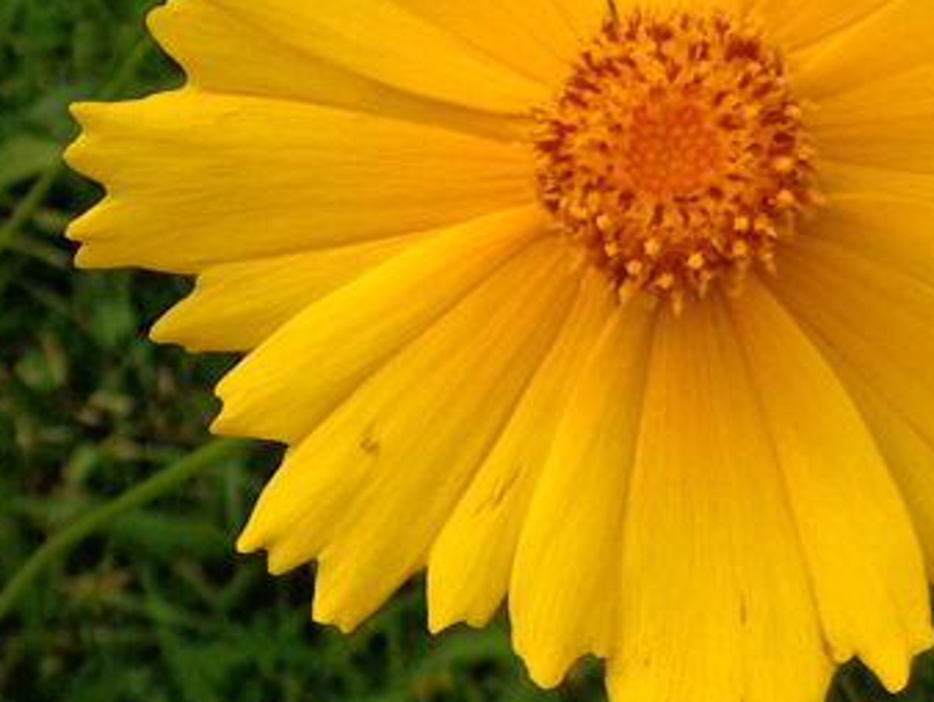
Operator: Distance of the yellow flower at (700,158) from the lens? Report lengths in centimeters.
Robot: Around 11.9 centimeters
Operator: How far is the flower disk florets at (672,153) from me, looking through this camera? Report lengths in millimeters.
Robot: Around 119 millimeters
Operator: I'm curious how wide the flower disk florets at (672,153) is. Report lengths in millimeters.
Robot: Around 14 millimeters
